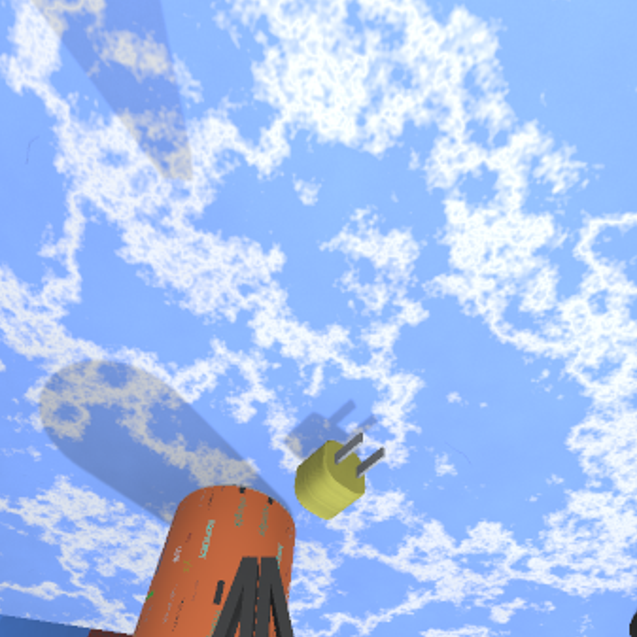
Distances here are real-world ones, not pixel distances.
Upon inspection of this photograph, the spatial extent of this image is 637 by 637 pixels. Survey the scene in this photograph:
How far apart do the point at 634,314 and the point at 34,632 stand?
1385mm

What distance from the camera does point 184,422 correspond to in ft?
0.817

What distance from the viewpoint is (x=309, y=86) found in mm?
179

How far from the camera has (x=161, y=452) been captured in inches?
10.21

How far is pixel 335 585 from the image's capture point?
30.4 cm

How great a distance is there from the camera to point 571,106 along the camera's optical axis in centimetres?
17.9

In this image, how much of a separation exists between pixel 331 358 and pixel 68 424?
13.6 centimetres

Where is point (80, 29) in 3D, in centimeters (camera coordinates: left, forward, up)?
(7.5, 17.4, 8.9)

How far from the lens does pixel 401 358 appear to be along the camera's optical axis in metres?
0.226

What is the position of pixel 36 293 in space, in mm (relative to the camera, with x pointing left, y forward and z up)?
(118, 219, 9)

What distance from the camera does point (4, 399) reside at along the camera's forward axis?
0.248 meters

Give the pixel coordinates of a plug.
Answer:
(333, 477)

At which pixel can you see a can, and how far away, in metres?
(186, 632), 0.193 metres

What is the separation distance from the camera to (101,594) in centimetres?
32.4
